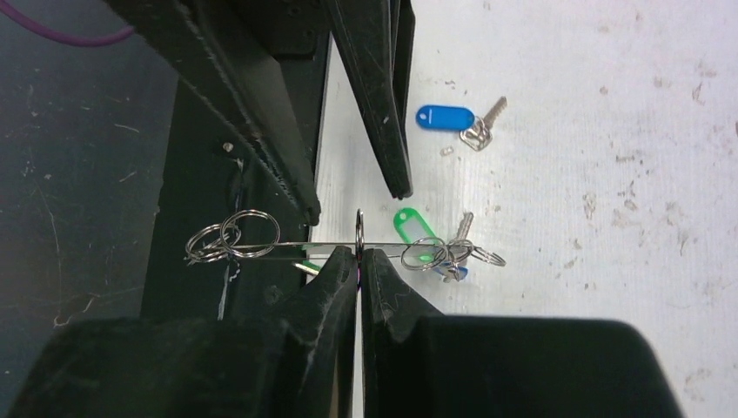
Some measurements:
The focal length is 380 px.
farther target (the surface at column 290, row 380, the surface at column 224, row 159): the surface at column 224, row 159
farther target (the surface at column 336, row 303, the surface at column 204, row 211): the surface at column 204, row 211
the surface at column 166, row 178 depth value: 33.1 cm
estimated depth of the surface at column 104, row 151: 33.9 cm
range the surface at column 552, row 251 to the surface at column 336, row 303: 26.4 cm
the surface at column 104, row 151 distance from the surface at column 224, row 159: 11.3 cm
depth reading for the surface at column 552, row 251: 30.2 cm
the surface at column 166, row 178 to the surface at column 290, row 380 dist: 33.1 cm
